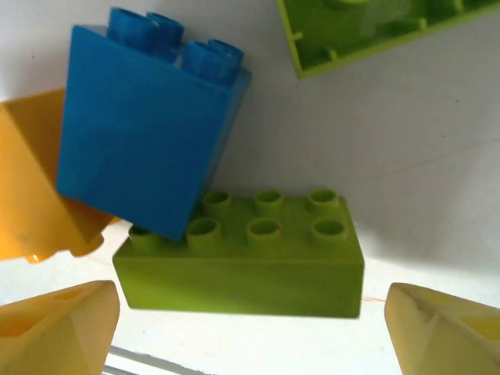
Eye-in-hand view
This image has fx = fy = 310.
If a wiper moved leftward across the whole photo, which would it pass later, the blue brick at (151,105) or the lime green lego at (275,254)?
The blue brick

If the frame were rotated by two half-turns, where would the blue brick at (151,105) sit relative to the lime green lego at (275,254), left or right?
Left

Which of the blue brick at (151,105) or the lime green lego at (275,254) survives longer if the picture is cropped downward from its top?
The lime green lego

